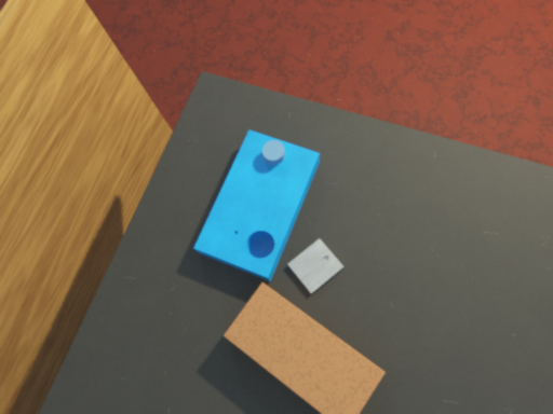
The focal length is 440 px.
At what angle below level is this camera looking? 71°
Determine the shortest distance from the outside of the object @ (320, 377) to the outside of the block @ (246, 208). 1.0 centimeters
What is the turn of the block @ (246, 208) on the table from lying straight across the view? 68°
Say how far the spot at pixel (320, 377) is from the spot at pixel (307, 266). 16.2 centimeters
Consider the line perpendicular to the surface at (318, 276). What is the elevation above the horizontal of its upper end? 90°
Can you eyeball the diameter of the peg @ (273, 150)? 3.5 centimeters
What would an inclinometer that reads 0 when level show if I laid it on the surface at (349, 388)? 0°
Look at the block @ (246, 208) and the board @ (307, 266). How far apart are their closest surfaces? 1.5 centimeters
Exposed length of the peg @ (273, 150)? 1.8 centimeters
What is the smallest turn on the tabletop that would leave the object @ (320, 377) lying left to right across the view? 36°
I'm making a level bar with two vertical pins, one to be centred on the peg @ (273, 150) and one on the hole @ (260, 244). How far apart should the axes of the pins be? 14.7 centimeters
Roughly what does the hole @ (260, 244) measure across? 4.3 centimeters
